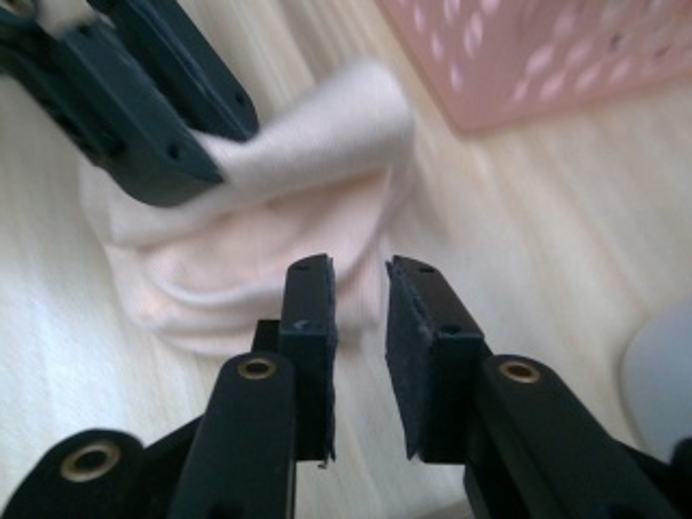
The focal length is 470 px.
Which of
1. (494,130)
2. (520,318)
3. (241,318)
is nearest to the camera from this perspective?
(241,318)

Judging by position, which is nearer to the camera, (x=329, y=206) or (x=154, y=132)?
(x=154, y=132)

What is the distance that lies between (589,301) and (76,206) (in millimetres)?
173

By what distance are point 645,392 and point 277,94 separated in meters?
0.156

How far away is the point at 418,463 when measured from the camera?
13.2cm

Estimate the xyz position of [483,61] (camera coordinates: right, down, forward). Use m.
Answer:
(0.043, -0.062, 0.149)

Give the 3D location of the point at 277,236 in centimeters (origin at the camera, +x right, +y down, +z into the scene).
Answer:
(-1.9, -0.6, 13.3)

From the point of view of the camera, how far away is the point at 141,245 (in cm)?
13.9

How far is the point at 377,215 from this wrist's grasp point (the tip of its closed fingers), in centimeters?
2.9

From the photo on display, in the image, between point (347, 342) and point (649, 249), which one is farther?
point (649, 249)

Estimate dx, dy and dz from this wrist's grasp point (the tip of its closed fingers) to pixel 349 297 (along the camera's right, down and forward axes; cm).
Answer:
(0.0, 0.4, 2.5)

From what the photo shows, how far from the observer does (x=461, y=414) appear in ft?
0.244

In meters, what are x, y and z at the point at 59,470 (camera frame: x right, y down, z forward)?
(-0.033, 0.024, 0.052)

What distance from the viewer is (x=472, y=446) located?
0.073m

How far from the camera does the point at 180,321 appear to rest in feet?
0.421

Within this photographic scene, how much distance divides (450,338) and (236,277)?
7.4cm

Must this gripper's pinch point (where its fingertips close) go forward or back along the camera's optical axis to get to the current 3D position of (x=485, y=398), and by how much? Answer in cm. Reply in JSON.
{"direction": "back", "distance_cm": 4.6}

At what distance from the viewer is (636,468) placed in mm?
52

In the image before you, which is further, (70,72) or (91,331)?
(91,331)

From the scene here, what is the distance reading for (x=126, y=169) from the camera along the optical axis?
0.100m

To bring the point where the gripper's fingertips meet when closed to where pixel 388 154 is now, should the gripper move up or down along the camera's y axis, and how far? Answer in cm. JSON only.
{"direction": "up", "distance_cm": 3.0}

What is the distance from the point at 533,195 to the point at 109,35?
0.143 metres

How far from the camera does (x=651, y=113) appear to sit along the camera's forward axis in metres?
0.197

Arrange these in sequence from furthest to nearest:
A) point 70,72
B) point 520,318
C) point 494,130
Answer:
point 494,130 > point 520,318 > point 70,72

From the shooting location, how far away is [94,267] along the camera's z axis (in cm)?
14.4

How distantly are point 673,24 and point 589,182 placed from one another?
5.4 cm

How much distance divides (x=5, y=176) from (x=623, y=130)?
23.0 centimetres
